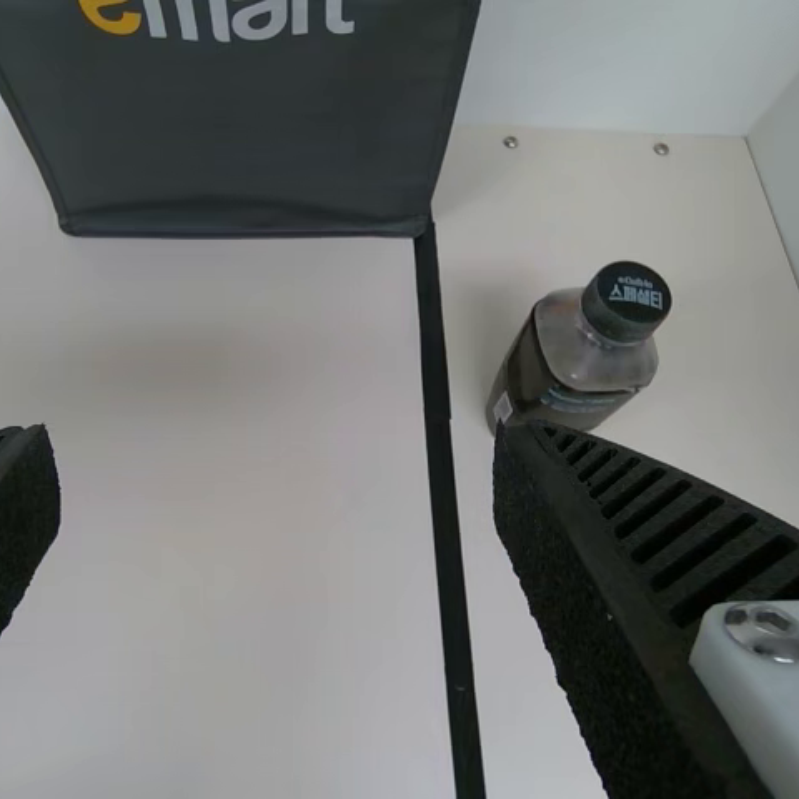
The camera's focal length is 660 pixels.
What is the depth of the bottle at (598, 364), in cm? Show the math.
True size ~ 7.3 cm
Edge pixels: (523, 326), (643, 387)
Size in the image = sqrt((643 - 523)**2 + (387 - 326)**2) = 135 px
Distance from the camera = focal length * true size / size in the image = 660 * 7.3 / 135 = 35.7 cm
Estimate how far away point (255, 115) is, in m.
0.42
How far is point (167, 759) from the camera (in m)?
0.38
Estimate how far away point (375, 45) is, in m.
0.37
